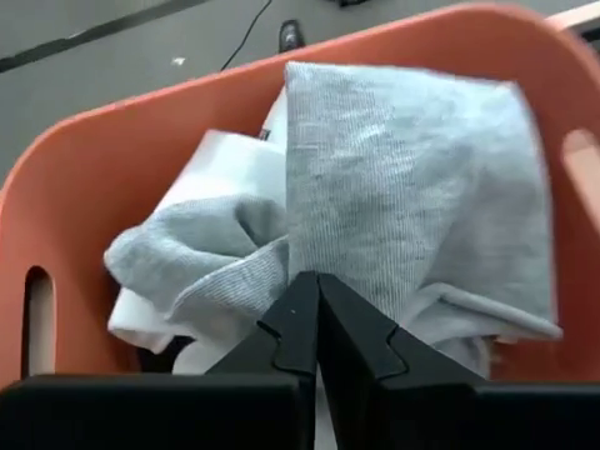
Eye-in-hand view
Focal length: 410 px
How far from the point at (579, 89) is the grey cloth at (400, 188)? (Unit: cm) Reply in plain English.

Around 6.4 centimeters.

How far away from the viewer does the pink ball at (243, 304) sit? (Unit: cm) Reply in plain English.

No pink ball in view, so I can't say.

